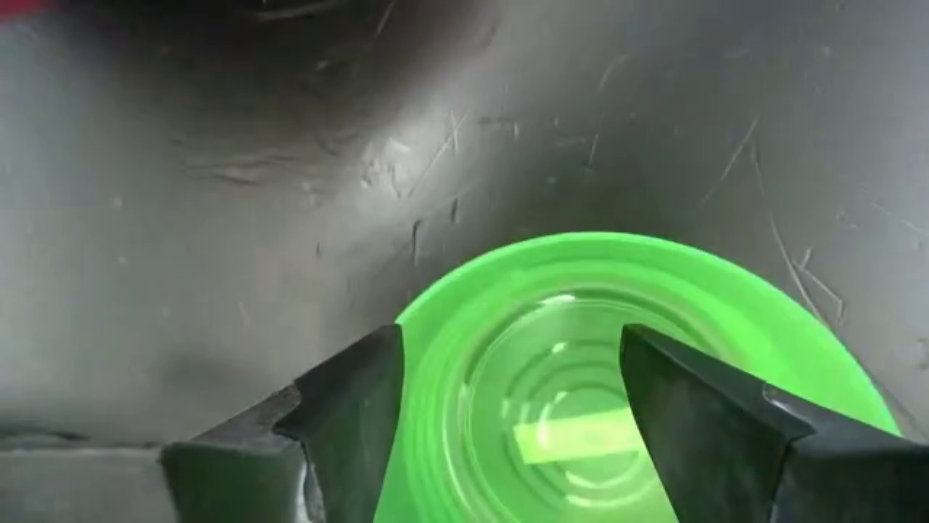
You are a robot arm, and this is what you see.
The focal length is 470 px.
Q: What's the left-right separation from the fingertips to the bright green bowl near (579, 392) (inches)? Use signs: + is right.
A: 0.9
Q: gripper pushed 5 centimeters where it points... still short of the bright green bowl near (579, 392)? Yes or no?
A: No
